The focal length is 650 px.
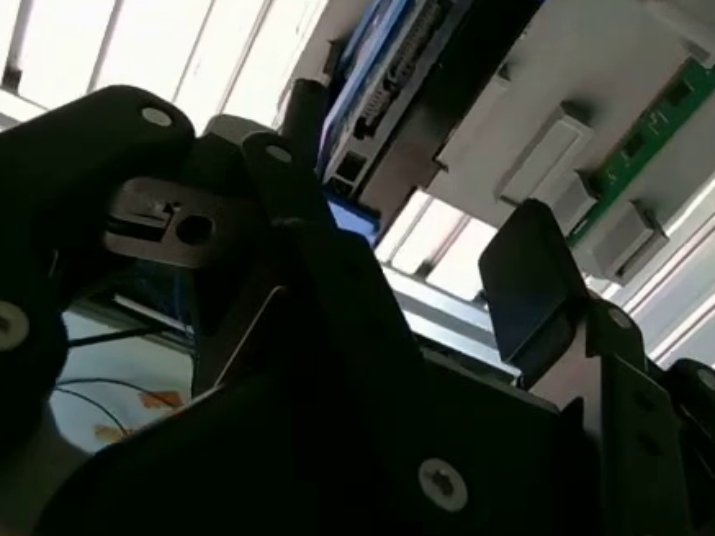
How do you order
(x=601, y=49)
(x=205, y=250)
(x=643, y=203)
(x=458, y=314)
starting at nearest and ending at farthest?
(x=205, y=250) < (x=601, y=49) < (x=643, y=203) < (x=458, y=314)

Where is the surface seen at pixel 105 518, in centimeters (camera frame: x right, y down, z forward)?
(-2.2, 2.2, 5.8)

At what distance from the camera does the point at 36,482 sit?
0.065 m

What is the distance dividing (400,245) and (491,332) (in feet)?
0.281

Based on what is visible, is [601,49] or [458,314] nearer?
[601,49]

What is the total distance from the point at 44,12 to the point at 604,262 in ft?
0.995

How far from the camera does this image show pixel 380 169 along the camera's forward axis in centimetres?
16.2

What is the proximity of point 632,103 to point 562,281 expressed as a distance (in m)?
0.209

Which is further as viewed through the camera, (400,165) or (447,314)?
(447,314)

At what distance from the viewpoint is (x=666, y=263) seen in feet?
1.179

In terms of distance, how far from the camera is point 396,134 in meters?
0.157

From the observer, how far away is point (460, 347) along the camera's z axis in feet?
1.335

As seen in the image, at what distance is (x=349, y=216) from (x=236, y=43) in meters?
0.174

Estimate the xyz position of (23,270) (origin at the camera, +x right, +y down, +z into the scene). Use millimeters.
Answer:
(-36, 0, 71)

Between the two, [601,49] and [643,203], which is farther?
[643,203]

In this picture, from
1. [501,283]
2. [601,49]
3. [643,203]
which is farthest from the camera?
[643,203]

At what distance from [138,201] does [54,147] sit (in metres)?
0.016

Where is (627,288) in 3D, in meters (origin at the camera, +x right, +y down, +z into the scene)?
(0.156, 0.012, 0.371)

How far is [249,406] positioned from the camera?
0.247ft

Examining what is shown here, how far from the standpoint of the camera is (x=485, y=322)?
1.300 feet

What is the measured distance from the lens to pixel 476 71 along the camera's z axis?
0.477 ft

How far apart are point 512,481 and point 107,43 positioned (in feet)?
0.980

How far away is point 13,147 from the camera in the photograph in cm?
8.6
